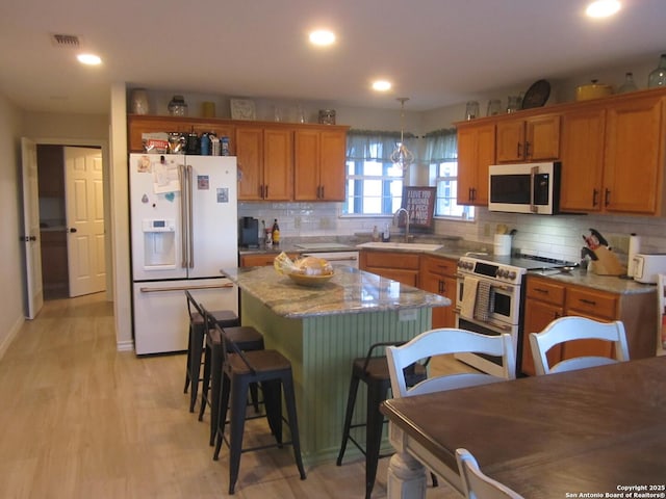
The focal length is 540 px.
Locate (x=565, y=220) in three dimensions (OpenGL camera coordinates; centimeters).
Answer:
(195, 24, -456)

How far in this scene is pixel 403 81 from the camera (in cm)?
466

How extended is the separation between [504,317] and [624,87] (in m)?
1.85

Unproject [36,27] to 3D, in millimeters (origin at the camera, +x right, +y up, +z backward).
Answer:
(-1697, 1273, -3121)

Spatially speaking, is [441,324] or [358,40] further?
[441,324]

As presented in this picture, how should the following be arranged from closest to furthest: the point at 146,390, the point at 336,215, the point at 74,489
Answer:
the point at 74,489 < the point at 146,390 < the point at 336,215

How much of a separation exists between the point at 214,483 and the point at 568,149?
336 centimetres

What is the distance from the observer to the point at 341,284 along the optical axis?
3330mm

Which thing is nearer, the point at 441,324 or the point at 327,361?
the point at 327,361

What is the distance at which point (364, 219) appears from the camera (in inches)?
247

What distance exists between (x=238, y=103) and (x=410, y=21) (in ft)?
8.73

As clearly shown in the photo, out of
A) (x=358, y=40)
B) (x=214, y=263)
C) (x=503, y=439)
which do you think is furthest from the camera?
(x=214, y=263)

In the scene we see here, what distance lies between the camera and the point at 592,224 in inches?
171

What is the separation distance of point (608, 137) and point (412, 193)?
2737 millimetres

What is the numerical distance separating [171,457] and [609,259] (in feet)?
10.5

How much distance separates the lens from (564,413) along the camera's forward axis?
155cm

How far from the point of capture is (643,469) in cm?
123

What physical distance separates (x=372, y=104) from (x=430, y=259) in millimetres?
1866

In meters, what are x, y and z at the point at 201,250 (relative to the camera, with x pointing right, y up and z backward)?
(-1.16, 0.00, -4.79)

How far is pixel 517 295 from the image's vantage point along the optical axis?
4082 mm

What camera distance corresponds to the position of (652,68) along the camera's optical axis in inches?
150

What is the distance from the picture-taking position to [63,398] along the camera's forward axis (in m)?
3.81
